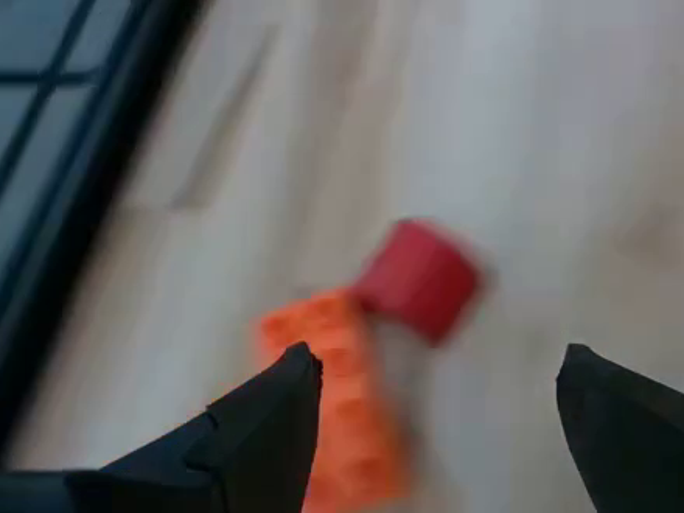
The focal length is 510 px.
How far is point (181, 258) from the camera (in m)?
0.193
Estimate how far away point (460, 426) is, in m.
0.150
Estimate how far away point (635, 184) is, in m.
0.166
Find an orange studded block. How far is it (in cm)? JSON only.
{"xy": [359, 479], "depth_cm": 13.3}
